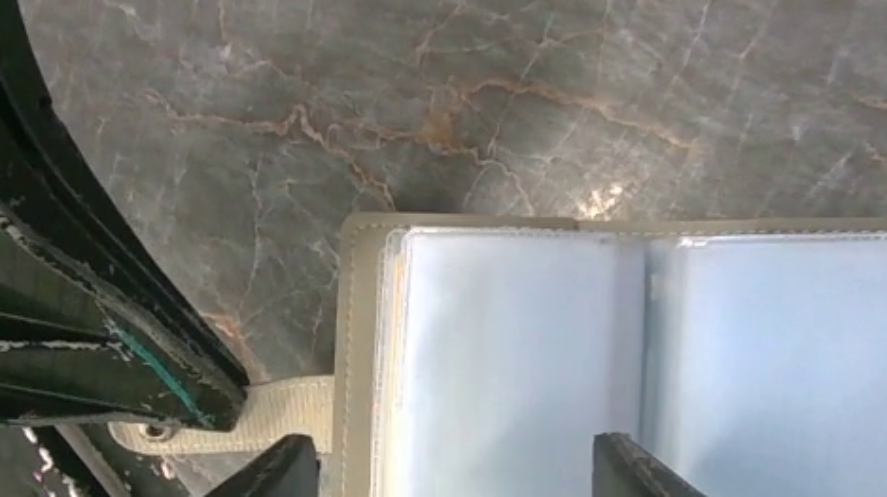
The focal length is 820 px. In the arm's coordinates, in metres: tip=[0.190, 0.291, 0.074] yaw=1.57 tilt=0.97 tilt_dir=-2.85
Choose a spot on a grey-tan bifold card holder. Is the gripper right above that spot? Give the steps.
Grey-tan bifold card holder: at (814, 354)
Going straight down, the gripper lands at: (536, 432)
Offset right in the image ≈ 0.061 m
Offset up in the image ≈ 0.018 m
Image right, in the arm's axes = (cos(yaw), sin(yaw)) = (cos(1.57), sin(1.57)) = (0.001, 1.000)
Image up, in the arm's axes = (-sin(yaw), cos(yaw)) = (-1.000, 0.001)
Move = offset right × image right + offset up × image up = 0.061 × (0.001, 1.000) + 0.018 × (-1.000, 0.001) = (-0.018, 0.061) m
New position = tip + move = (0.190, 0.291) + (-0.018, 0.061) = (0.172, 0.352) m
Distance to move = √((-0.018)² + 0.061²) = 0.064 m
Lined up (within 0.02 m)? 0.064 ≥ 0.02, so no
